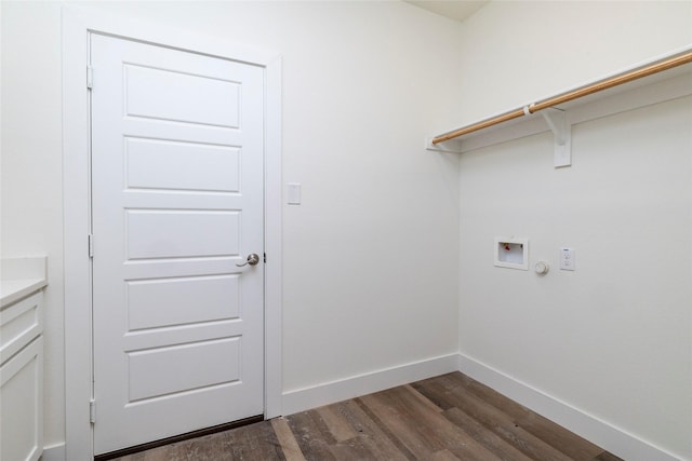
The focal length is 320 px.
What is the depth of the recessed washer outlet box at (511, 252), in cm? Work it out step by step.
Edge pixels: (494, 254), (528, 254)
Physical span ≈ 22.6 cm
Span in pixels = 528 - 494 = 34 px
Distance = focal length * physical span / span in pixels = 320 * 22.6 / 34 = 212.7 cm
